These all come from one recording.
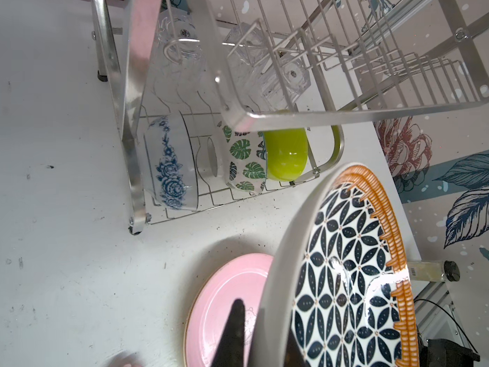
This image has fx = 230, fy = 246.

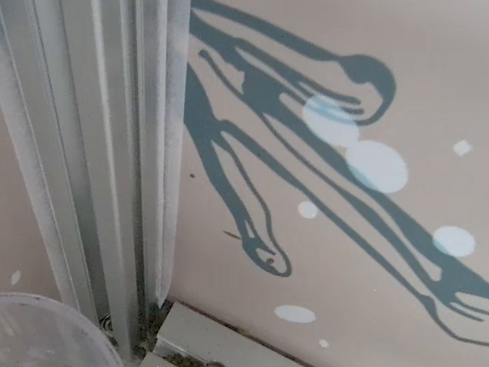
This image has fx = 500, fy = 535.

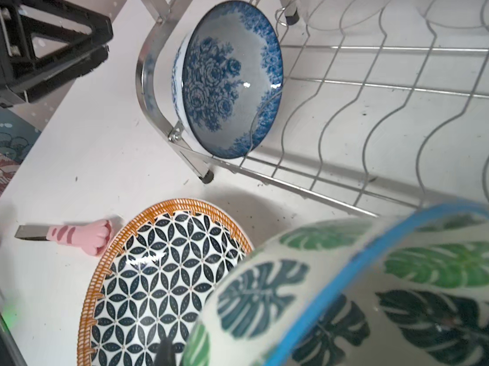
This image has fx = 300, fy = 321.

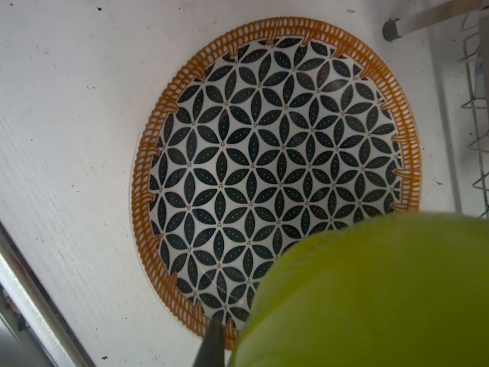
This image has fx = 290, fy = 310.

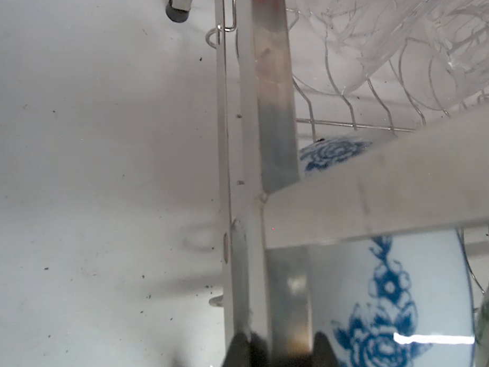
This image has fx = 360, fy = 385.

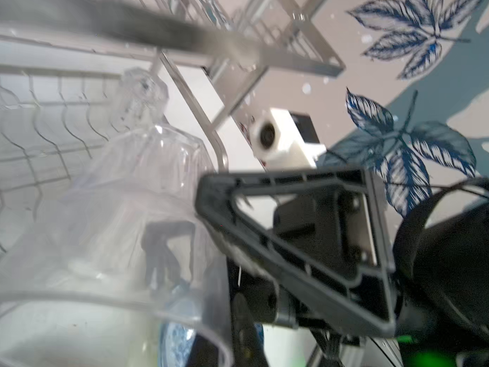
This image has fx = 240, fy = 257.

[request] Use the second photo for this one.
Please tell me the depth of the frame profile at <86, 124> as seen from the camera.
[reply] about 14 cm
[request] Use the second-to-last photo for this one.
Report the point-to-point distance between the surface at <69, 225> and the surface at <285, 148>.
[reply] about 16 cm
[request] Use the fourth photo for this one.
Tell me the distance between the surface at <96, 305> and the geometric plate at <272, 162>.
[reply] about 15 cm
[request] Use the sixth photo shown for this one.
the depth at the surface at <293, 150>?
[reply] about 17 cm
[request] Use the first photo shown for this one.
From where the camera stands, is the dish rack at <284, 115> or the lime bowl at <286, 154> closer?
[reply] the dish rack
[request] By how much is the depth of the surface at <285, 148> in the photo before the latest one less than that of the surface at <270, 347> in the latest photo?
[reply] 33 cm
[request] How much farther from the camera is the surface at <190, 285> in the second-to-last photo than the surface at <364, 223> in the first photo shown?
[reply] 5 cm
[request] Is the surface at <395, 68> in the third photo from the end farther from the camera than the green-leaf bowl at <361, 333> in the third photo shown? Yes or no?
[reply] yes
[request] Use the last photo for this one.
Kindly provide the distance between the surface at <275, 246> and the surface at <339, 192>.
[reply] about 4 cm
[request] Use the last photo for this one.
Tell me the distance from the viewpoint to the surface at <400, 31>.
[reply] about 49 cm
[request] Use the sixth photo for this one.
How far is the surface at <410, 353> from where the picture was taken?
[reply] about 19 cm
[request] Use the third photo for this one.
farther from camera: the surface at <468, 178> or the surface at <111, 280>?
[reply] the surface at <111, 280>
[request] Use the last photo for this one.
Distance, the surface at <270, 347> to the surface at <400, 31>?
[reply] about 61 cm
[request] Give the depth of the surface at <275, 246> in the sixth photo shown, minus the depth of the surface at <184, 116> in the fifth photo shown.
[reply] -15 cm
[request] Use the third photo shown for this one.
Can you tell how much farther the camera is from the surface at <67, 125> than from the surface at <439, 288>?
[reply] about 42 cm
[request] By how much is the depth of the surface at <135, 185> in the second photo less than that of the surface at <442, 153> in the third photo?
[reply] 9 cm
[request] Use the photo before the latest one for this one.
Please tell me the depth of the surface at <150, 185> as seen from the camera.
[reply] about 23 cm
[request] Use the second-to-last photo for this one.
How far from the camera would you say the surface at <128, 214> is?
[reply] about 22 cm
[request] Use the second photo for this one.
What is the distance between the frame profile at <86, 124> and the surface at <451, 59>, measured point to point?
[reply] about 10 cm
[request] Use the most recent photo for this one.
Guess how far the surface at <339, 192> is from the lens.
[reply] about 12 cm
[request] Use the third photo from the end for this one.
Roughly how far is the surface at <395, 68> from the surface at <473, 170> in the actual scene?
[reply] about 16 cm
